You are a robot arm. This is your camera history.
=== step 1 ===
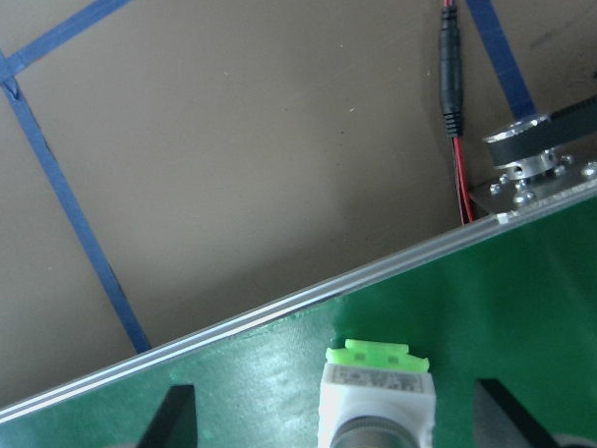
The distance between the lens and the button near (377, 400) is 183 mm.
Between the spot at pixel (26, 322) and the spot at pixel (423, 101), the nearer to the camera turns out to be the spot at pixel (423, 101).
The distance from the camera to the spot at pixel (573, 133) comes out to 170 mm.
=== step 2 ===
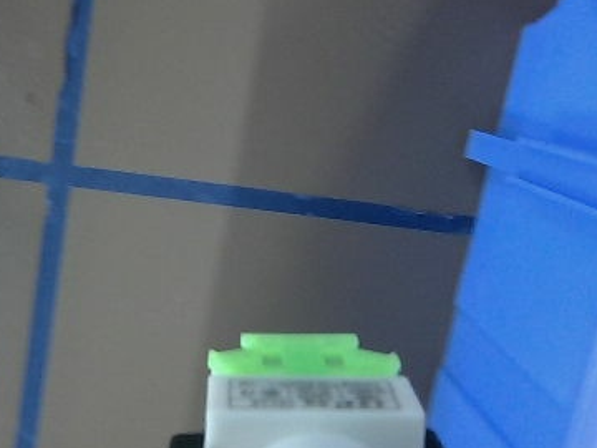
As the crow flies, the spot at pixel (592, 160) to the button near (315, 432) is 177 mm.
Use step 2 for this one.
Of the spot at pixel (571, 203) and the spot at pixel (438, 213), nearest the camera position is the spot at pixel (571, 203).
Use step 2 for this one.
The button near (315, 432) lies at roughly 148 mm from the camera.
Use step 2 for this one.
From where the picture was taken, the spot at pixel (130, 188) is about 347 mm away.
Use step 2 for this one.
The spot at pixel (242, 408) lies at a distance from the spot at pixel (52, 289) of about 229 mm.
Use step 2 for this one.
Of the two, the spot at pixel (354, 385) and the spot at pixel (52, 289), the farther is the spot at pixel (52, 289).
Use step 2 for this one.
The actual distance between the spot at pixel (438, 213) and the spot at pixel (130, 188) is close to 148 mm.
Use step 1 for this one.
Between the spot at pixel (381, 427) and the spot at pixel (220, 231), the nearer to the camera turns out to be the spot at pixel (381, 427).
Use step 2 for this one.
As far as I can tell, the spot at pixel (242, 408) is 147 mm from the camera.
